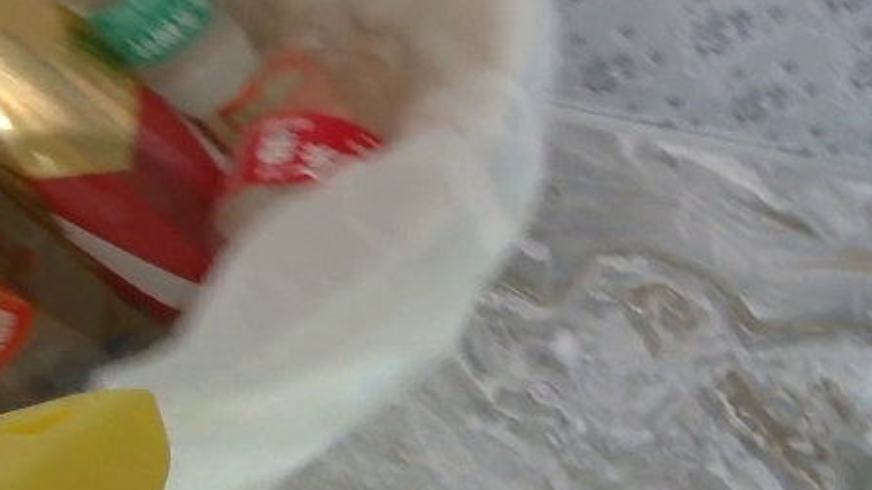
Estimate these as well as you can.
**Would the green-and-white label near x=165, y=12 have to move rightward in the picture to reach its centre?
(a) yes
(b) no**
a

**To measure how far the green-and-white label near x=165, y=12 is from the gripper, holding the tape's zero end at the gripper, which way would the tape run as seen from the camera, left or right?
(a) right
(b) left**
b

